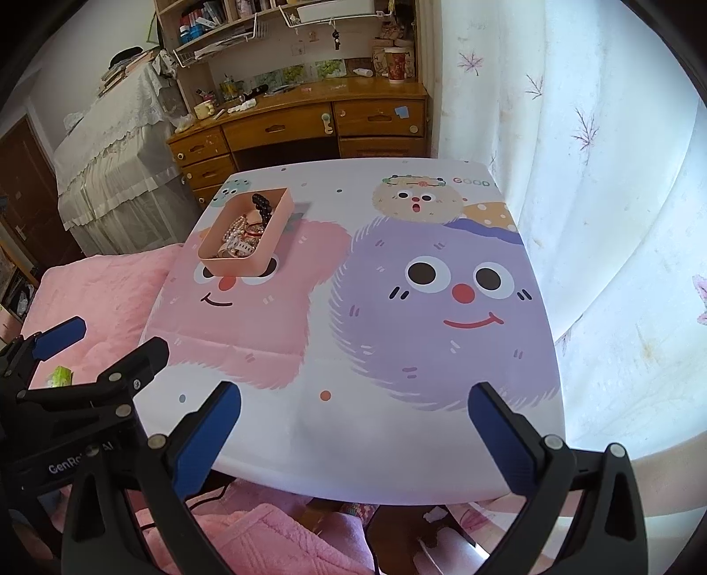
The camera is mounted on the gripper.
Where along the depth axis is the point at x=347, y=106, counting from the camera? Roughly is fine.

I'd say 31 in.

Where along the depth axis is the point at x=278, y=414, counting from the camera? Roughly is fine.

I'd say 11 in.

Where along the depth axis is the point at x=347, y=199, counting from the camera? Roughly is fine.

I'd say 19 in.

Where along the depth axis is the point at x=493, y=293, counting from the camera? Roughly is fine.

I'd say 14 in.

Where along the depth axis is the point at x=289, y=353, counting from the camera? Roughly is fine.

I'd say 13 in.

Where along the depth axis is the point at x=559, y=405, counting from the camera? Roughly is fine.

I'd say 10 in.

